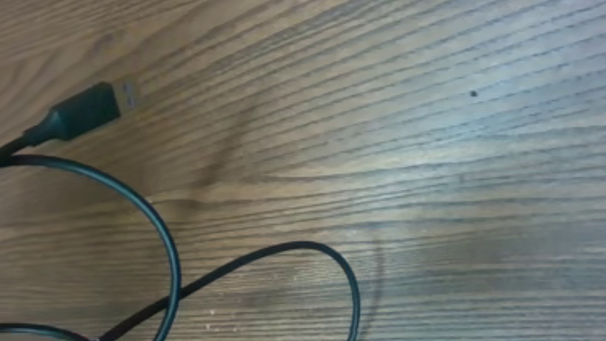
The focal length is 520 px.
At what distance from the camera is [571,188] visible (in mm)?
278

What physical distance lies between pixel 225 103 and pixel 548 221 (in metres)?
0.205

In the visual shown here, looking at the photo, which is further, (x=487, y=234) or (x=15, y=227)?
(x=15, y=227)

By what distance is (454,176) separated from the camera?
29.7 centimetres

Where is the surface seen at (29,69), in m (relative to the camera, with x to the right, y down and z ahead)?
(-0.210, -0.077, 0.399)

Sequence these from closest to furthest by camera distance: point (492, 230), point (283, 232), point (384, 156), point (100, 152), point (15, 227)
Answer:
1. point (492, 230)
2. point (384, 156)
3. point (283, 232)
4. point (100, 152)
5. point (15, 227)

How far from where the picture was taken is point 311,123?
0.325m

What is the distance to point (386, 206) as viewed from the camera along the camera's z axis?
30.9 centimetres

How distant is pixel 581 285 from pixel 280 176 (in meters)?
0.180

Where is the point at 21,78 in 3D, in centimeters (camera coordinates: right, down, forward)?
(-21.8, -7.1, 40.2)

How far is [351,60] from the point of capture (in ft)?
1.040

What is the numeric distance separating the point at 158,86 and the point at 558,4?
0.248m

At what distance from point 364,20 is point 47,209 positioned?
272 mm

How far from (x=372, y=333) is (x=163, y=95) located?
20.9cm

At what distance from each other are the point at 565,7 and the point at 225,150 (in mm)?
210

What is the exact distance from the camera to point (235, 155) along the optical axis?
13.44 inches

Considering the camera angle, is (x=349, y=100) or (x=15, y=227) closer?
(x=349, y=100)

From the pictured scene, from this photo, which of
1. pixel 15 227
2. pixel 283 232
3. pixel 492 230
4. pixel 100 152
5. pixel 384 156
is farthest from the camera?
pixel 15 227

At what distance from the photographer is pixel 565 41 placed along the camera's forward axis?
280 mm

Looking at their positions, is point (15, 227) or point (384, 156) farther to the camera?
point (15, 227)

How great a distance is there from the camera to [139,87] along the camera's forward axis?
1.202 feet

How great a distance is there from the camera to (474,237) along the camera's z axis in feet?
0.961

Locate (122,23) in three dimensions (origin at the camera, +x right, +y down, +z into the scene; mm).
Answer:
(-127, -103, 371)
